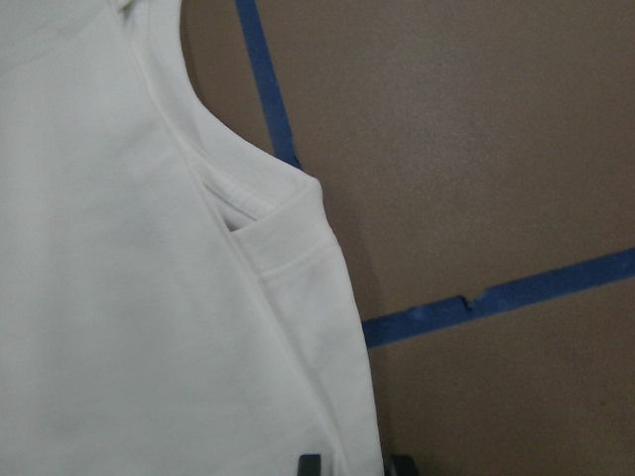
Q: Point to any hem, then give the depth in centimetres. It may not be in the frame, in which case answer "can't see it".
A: (290, 230), 18 cm
